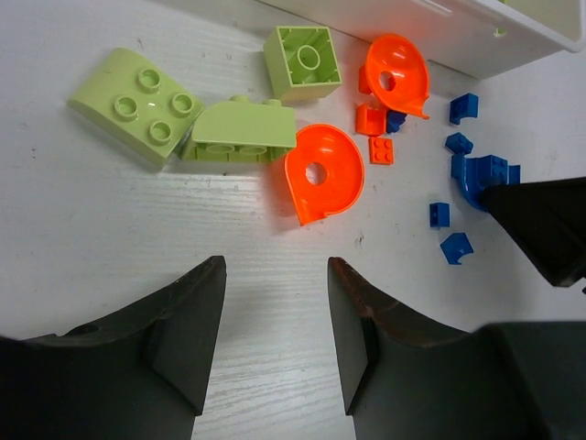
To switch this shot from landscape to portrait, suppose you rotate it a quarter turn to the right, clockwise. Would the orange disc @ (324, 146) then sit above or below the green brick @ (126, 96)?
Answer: below
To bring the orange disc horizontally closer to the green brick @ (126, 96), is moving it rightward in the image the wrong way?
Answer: yes
